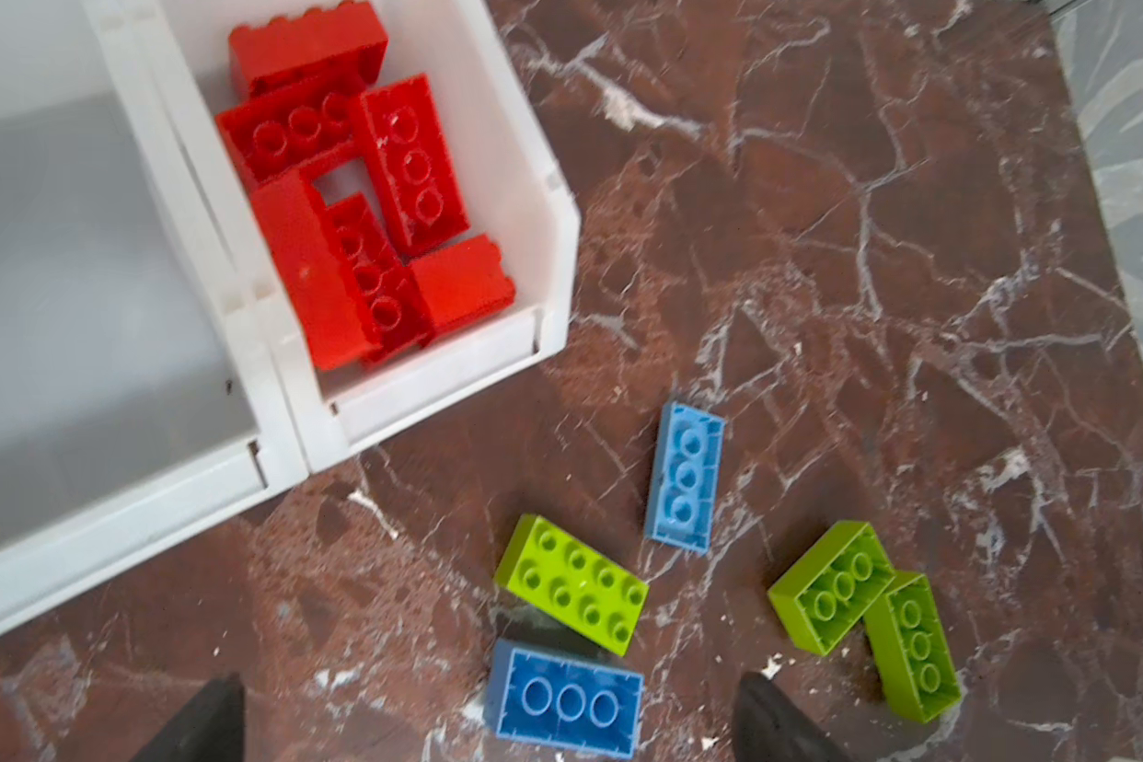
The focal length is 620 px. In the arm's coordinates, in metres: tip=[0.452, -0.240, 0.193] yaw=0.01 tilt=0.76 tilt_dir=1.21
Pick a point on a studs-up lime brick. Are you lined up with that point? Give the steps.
Studs-up lime brick: pixel (555, 571)
Where the gripper would land, going straight down: (339, 591)
Gap right in the picture ≈ 0.090 m
Gap up in the picture ≈ 0.006 m
Picture right, in the arm's axes = (cos(yaw), sin(yaw)) = (cos(0.01), sin(0.01)) = (1.000, 0.010)
Picture up, in the arm's axes = (-sin(yaw), cos(yaw)) = (-0.010, 1.000)
Move = gap right * picture right + gap up * picture up = 0.090 * (1.000, 0.010) + 0.006 * (-0.010, 1.000) = (0.090, 0.007) m
Target = tip + move = (0.452, -0.240) + (0.090, 0.007) = (0.542, -0.233) m
Length of the move = sqrt(0.090^2 + 0.007^2) = 0.090 m
Lined up (within 0.02 m)? 0.090 >= 0.02, so no
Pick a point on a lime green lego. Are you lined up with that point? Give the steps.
Lime green lego: pixel (905, 629)
Where the gripper would land, going straight down: (339, 591)
Gap right in the picture ≈ 0.298 m
Gap up in the picture ≈ -0.028 m
Picture right, in the arm's axes = (cos(yaw), sin(yaw)) = (cos(0.01), sin(0.01)) = (1.000, 0.010)
Picture up, in the arm's axes = (-sin(yaw), cos(yaw)) = (-0.010, 1.000)
Move = gap right * picture right + gap up * picture up = 0.298 * (1.000, 0.010) + (-0.028) * (-0.010, 1.000) = (0.298, -0.025) m
Target = tip + move = (0.452, -0.240) + (0.298, -0.025) = (0.750, -0.265) m
Length of the move = sqrt(0.298^2 + (-0.025)^2) = 0.299 m
Lined up (within 0.02 m)? 0.299 >= 0.02, so no
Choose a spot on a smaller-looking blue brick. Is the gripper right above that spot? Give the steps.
Smaller-looking blue brick: pixel (560, 701)
Where the gripper would land, going straight down: (339, 591)
Gap right in the picture ≈ 0.093 m
Gap up in the picture ≈ -0.044 m
Picture right, in the arm's axes = (cos(yaw), sin(yaw)) = (cos(0.01), sin(0.01)) = (1.000, 0.010)
Picture up, in the arm's axes = (-sin(yaw), cos(yaw)) = (-0.010, 1.000)
Move = gap right * picture right + gap up * picture up = 0.093 * (1.000, 0.010) + (-0.044) * (-0.010, 1.000) = (0.093, -0.043) m
Target = tip + move = (0.452, -0.240) + (0.093, -0.043) = (0.545, -0.283) m
Length of the move = sqrt(0.093^2 + (-0.043)^2) = 0.102 m
Lined up (within 0.02 m)? 0.102 >= 0.02, so no
